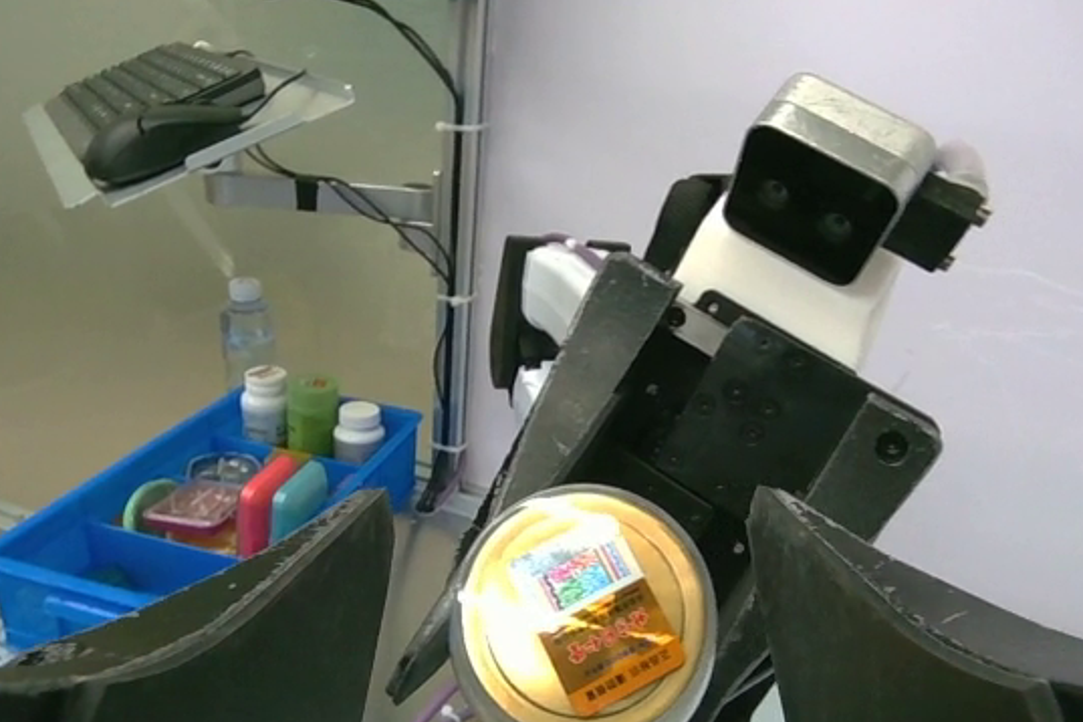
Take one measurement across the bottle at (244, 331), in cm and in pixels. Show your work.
Real span ≈ 5.4 cm
Edges: (223, 334), (273, 329)
Apparent span = √((273 − 223)² + (334 − 329)²) = 50 px
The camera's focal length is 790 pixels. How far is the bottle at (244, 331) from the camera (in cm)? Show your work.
Distance from the camera = focal length × real span / apparent span = 790 × 5.4 / 50 = 85.3 cm
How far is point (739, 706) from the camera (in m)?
0.216
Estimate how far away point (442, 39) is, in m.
0.668
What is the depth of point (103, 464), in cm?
101.9
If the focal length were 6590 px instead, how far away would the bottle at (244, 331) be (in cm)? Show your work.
Distance from the camera = focal length × real span / apparent span = 6590 × 5.4 / 50 = 711.7 cm
